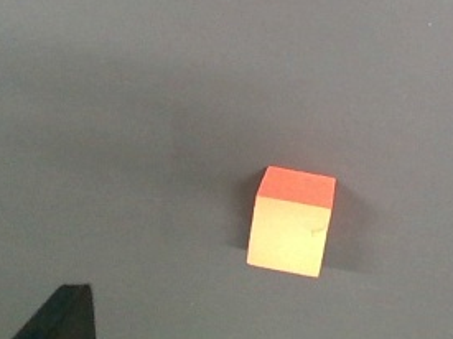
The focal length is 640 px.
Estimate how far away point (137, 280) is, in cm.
59.3
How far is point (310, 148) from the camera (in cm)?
54.6
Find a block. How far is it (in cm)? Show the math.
Location: (294, 201)
Endpoints: (281, 271), (300, 171)
Span in the image = √((300 - 281)² + (271 - 171)²) = 102 px
True span ≈ 8.3 cm
Distance = focal length × true span / span in the image = 640 × 8.3 / 102 = 52.1 cm
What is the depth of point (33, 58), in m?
0.547
